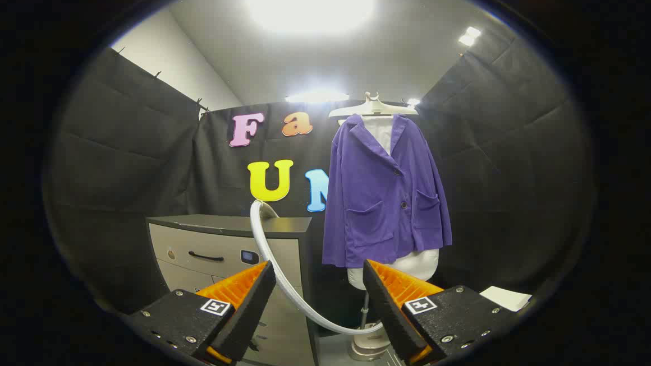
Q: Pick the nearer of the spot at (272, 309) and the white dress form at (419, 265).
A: It looks like the spot at (272, 309) is nearer.
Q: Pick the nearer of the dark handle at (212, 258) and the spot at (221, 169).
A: It looks like the dark handle at (212, 258) is nearer.
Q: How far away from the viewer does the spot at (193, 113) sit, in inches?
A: About 44.7 inches.
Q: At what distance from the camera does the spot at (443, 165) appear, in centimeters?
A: Roughly 103.0 centimeters.
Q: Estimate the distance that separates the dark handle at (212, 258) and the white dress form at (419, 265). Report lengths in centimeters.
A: 61.6 centimeters
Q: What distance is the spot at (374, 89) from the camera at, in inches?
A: The depth is 111.6 inches.
